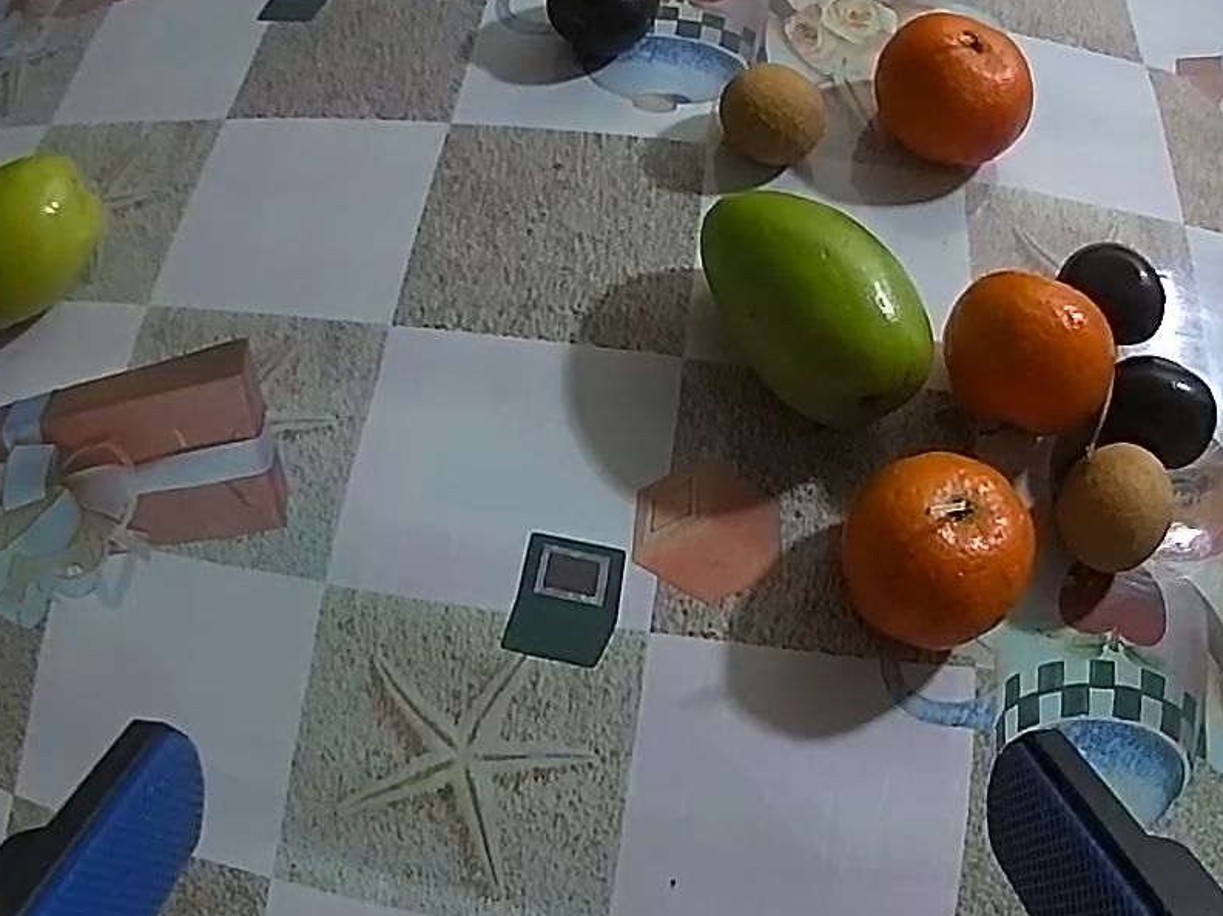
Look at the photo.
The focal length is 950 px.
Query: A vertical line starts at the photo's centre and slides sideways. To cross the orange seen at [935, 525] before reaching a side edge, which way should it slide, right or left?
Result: Right
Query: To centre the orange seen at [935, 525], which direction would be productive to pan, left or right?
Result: Right
